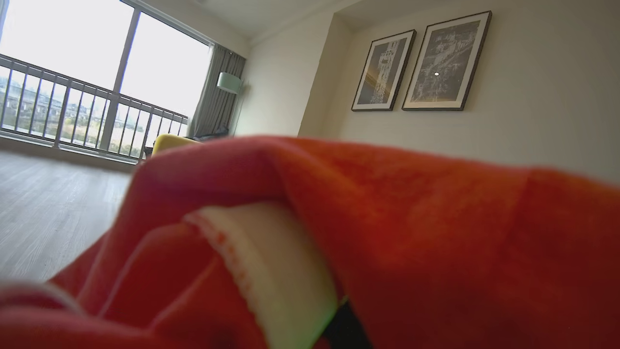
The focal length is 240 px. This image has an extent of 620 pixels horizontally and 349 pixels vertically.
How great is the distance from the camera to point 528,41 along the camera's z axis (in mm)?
1164

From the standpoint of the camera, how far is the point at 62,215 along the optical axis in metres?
1.425

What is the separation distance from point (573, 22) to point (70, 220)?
2864 mm

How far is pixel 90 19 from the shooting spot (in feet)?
8.223

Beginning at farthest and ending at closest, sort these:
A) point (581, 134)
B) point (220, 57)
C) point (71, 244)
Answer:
point (220, 57)
point (71, 244)
point (581, 134)

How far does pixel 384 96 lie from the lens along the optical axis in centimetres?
178.8

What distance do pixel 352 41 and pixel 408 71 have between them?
0.798 m

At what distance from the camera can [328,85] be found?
2.204 meters

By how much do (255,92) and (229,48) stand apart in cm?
86.1

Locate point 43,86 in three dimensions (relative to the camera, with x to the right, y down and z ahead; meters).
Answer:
(-2.823, -0.939, 2.411)

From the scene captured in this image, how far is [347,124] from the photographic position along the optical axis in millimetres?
2027

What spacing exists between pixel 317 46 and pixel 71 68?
8.821 feet

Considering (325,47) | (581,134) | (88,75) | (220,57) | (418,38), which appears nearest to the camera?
(581,134)

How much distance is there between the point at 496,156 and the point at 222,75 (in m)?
3.035

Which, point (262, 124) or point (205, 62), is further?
point (205, 62)

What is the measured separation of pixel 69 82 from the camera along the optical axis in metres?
2.523

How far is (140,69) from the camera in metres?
2.879

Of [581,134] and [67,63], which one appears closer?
[581,134]

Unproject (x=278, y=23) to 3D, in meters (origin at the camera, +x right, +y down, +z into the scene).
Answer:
(-0.371, -1.770, 2.796)

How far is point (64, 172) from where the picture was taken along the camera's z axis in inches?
86.02

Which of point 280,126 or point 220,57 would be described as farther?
point 220,57

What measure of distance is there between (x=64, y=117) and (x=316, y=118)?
2.809 metres

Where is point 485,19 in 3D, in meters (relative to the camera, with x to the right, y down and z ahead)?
(1.003, -0.891, 1.342)
